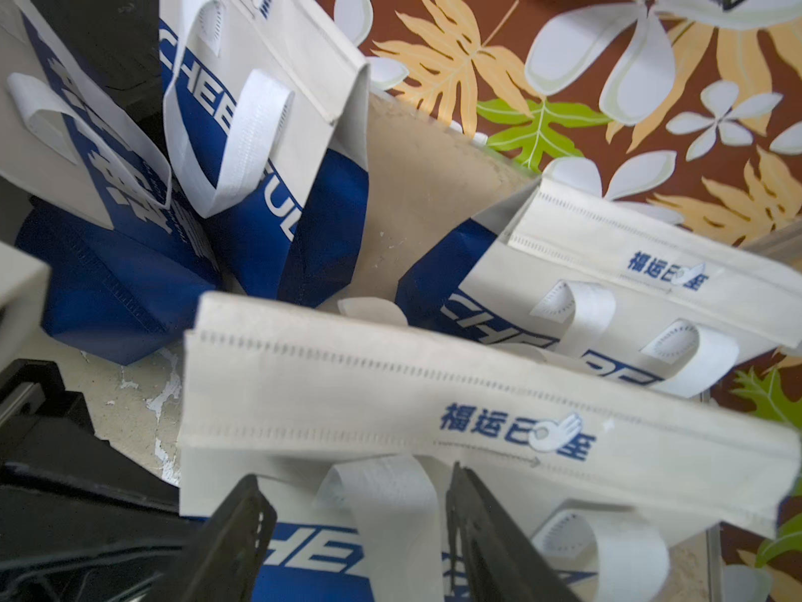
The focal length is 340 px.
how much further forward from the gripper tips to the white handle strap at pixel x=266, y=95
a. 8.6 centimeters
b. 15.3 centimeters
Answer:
b.
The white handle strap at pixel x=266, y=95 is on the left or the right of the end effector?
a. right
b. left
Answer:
b.
